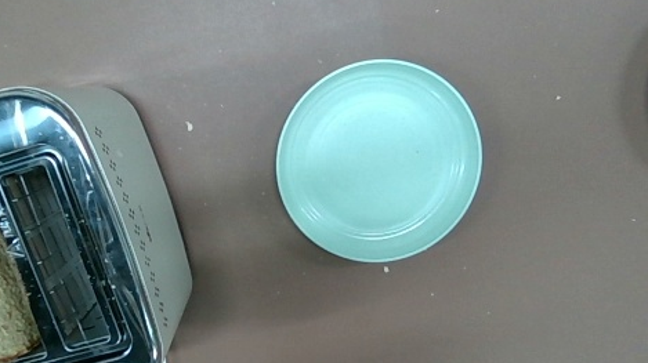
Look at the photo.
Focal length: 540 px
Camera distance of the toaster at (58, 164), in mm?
367 mm
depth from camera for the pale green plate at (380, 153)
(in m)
0.535 m
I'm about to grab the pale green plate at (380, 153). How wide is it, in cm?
19.8 cm
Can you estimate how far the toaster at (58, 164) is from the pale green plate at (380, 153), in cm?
31.1 cm
